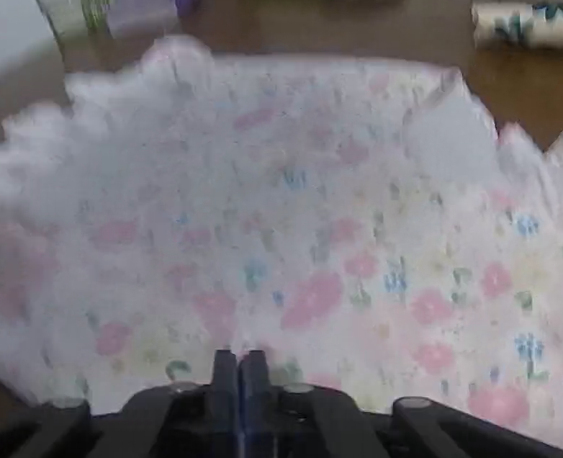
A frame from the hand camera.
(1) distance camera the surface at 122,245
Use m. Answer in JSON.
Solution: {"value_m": 0.252}
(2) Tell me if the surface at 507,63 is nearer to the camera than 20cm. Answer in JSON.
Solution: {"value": false}
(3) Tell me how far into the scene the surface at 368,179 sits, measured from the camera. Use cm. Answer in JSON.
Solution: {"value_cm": 26.0}
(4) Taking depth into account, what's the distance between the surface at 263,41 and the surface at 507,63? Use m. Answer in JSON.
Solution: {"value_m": 0.236}
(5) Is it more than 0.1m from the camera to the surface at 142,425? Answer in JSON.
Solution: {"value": false}
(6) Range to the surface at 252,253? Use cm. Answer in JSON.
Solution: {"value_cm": 23.2}
